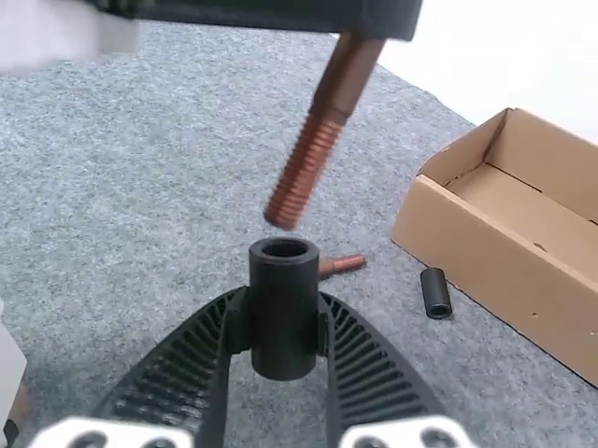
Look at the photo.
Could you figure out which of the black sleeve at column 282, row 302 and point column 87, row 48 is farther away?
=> the black sleeve at column 282, row 302
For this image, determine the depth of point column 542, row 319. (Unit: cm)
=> 28.5 cm
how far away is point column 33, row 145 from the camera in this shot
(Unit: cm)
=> 35.7 cm
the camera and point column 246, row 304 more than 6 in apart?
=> no
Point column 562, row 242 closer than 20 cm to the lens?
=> no
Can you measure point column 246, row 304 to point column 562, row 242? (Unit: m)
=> 0.363 m
